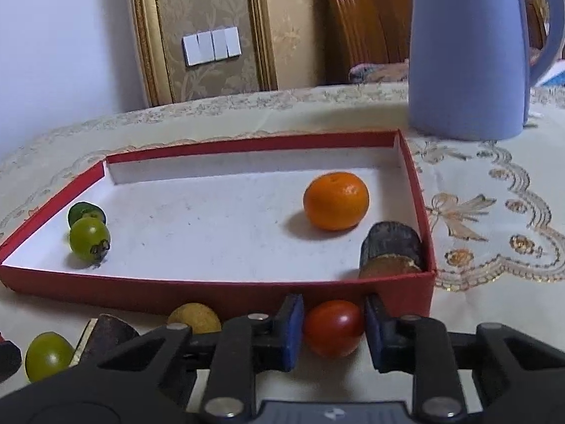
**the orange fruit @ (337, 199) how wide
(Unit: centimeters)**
approximately 4.3 centimeters

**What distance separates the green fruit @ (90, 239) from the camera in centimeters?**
approximately 23.1 centimeters

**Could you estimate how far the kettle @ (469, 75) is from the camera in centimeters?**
approximately 36.3 centimeters

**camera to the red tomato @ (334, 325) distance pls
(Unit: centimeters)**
approximately 13.2 centimeters

